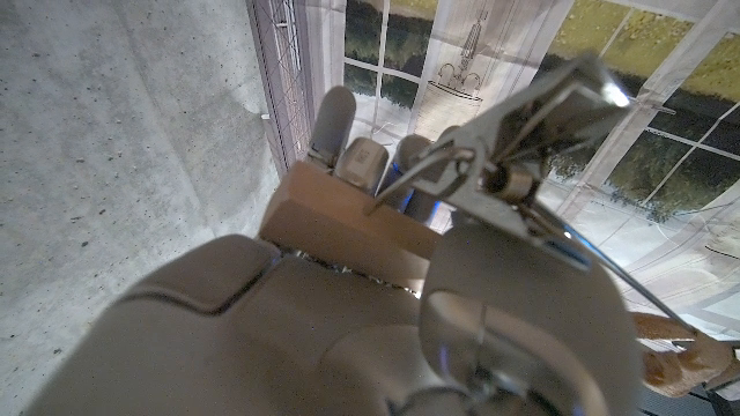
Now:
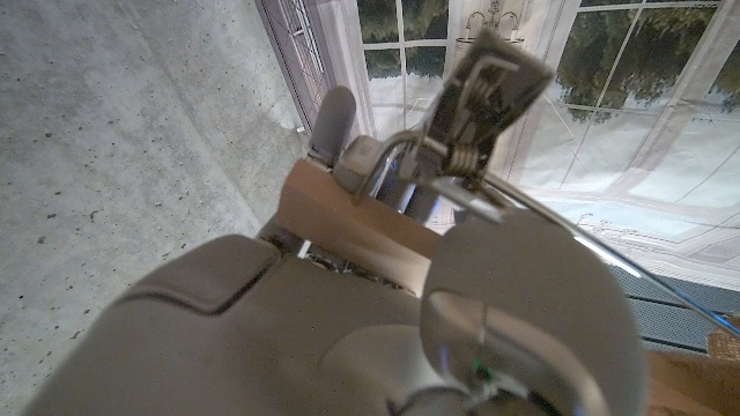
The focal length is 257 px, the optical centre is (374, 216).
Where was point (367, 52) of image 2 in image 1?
[346, 65]
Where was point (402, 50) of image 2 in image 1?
[380, 74]
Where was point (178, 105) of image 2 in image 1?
[129, 58]
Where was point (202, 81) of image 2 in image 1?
[164, 40]
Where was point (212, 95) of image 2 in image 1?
[172, 57]
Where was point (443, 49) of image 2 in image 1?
[416, 85]
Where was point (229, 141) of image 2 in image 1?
[182, 110]
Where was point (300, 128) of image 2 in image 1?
[265, 115]
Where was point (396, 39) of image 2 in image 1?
[375, 63]
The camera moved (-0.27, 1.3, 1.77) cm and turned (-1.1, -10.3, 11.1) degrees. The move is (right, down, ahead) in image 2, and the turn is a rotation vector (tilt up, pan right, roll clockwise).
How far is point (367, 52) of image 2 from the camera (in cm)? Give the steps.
In image 1: (346, 65)
Lens distortion: small, but non-square pixels can throw off triangulation
Estimated depth ≈ 53.2 cm
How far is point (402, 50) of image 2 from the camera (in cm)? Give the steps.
In image 1: (380, 74)
Lens distortion: small, but non-square pixels can throw off triangulation
Estimated depth ≈ 51.2 cm
